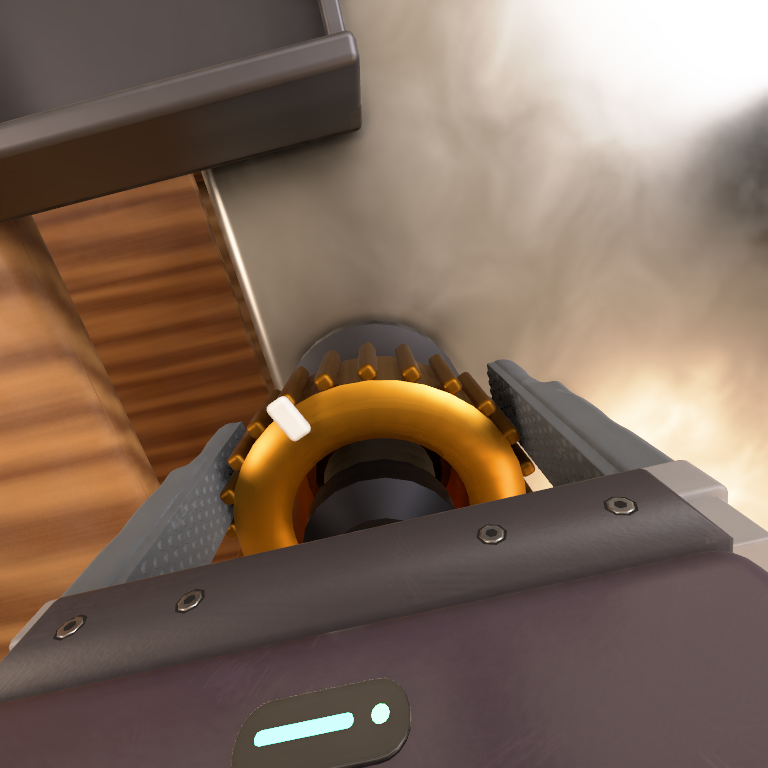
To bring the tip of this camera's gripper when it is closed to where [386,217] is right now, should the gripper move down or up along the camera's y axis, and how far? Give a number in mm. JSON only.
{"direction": "up", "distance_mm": 106}

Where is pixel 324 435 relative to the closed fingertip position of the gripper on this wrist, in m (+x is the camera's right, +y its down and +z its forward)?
(-0.013, 0.002, -0.050)

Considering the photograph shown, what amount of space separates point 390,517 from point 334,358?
0.063m

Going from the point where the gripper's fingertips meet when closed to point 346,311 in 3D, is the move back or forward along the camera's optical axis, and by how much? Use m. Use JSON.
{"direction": "forward", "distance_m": 0.054}

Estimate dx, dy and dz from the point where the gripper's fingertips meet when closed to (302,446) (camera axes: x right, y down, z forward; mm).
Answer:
(-21, 6, -49)

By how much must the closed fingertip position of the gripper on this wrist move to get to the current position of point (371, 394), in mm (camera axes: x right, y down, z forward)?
(3, -11, -52)

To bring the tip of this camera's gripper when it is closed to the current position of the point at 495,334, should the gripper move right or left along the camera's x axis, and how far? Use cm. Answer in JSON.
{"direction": "right", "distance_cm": 7.4}

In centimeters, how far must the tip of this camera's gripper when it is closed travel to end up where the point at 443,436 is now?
5.5

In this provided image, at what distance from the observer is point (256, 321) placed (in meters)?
0.240

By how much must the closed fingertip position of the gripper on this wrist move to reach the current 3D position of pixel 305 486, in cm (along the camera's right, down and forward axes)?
(-2.8, 3.0, -0.5)

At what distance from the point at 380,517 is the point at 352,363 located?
0.205 ft

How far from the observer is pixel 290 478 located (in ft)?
0.461

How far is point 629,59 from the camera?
0.675 feet

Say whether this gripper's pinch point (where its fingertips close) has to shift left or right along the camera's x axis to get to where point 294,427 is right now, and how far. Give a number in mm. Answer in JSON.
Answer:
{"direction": "left", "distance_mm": 22}

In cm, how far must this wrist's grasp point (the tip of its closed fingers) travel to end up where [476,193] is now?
13.6

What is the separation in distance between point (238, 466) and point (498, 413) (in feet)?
0.319

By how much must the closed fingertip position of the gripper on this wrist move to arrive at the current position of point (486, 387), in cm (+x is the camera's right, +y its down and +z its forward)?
(7.1, -1.2, 7.3)

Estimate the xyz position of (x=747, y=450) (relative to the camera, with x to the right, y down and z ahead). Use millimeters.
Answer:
(249, 45, 280)

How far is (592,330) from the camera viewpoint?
0.249 meters

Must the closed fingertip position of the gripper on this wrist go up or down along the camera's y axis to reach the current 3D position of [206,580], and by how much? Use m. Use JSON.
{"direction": "down", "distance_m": 0.019}
